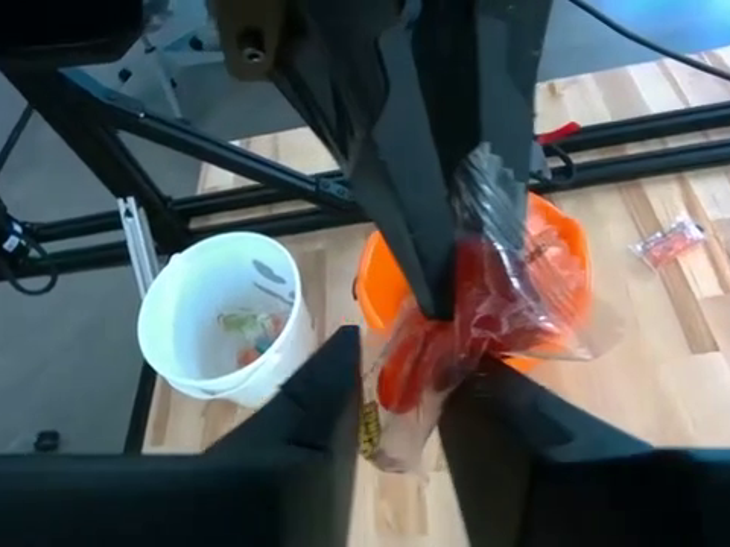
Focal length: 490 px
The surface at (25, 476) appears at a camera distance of 0.03 m.
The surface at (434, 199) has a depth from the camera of 0.09 m.
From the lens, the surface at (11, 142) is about 2.38 m away.
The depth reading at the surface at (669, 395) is 0.41 m.
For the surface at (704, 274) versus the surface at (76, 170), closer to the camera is the surface at (704, 274).
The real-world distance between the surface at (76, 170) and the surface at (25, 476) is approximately 2.51 m.
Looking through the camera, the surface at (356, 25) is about 0.08 m away.
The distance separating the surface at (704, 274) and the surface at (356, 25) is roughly 0.50 m.
